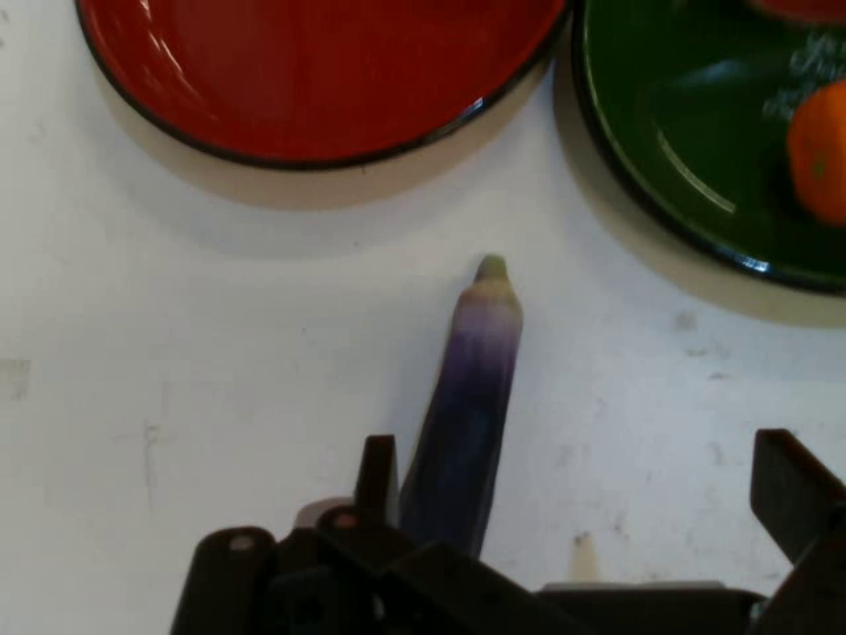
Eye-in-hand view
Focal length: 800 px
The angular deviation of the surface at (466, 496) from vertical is 70°.
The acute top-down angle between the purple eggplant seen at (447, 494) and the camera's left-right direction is 75°.
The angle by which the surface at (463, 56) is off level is 1°.
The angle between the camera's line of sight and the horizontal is 73°.
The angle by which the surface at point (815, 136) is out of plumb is 7°.
